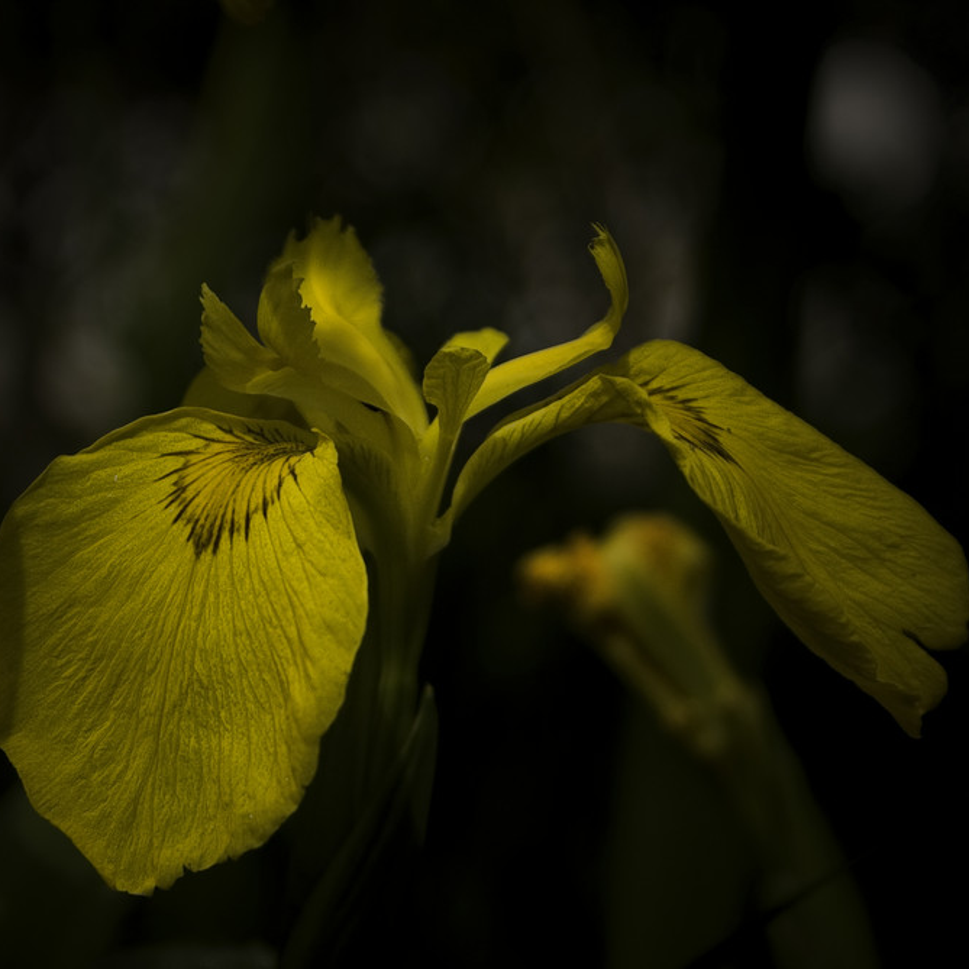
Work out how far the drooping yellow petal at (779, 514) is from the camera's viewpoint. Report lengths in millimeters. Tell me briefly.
Somewhere near 153mm.
